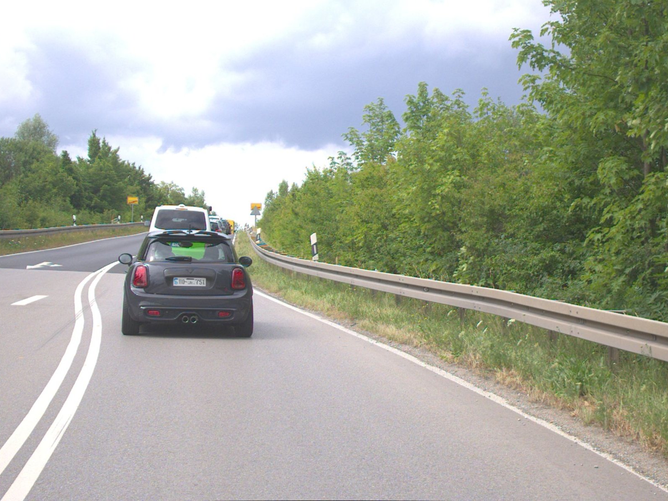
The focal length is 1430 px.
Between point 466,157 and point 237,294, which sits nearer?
point 237,294

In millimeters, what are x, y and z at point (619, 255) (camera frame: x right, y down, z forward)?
(4282, 71, 21492)

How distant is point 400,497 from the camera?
26.5 ft

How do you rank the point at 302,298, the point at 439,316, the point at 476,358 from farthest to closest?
the point at 302,298 → the point at 439,316 → the point at 476,358

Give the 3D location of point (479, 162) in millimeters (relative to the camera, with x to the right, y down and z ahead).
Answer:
(2659, -1589, 26076)

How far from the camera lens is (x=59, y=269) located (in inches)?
1479

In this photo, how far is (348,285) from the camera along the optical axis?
28.6 meters

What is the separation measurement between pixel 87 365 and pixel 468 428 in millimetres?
5342

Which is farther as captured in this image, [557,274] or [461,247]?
[461,247]

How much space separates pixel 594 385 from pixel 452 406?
48.7 inches

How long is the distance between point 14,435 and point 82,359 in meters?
5.32

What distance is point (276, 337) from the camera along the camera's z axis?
19.3m

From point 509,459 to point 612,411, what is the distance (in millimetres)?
1497

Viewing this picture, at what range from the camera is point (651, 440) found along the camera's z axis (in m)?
9.96

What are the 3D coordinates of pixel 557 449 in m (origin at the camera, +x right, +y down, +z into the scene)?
(1.54, 1.36, 9.89)

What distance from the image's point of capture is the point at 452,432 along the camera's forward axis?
34.9 ft

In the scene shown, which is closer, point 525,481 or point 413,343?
point 525,481

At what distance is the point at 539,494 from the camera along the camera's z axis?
829 centimetres

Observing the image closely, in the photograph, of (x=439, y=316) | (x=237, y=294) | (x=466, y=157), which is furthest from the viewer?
(x=466, y=157)

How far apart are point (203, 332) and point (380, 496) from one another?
1174 centimetres

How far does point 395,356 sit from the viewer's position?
16837 mm

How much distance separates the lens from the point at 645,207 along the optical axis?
69.2 feet

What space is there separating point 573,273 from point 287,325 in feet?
14.1
